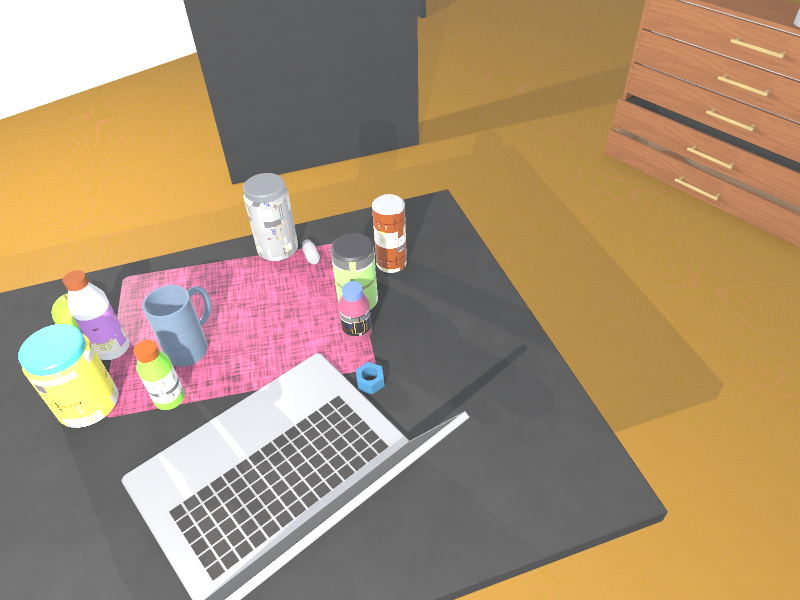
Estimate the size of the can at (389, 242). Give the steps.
Real size ≈ 13.7 cm
Edge pixels: (387, 194), (391, 272)
Apparent size = sqrt((391 - 387)^2 + (272 - 194)^2) = 78 px
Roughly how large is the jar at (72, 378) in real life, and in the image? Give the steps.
Real size ≈ 14.7 cm
Edge pixels: (37, 331), (102, 418)
Apparent size = sqrt((102 - 37)^2 + (418 - 331)^2) = 109 px
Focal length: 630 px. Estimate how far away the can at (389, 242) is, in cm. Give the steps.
Depth = focal length * real size / apparent size = 630 * 13.7 / 78 = 110.7 cm
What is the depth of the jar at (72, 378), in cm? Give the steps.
Depth = focal length * real size / apparent size = 630 * 14.7 / 109 = 85.0 cm
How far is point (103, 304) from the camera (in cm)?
91.3
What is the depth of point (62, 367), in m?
0.803
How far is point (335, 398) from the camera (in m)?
0.892
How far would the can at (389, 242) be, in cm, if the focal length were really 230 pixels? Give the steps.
Depth = focal length * real size / apparent size = 230 * 13.7 / 78 = 40.4 cm
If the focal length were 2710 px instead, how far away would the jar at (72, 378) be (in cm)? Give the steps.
Depth = focal length * real size / apparent size = 2710 * 14.7 / 109 = 365.5 cm
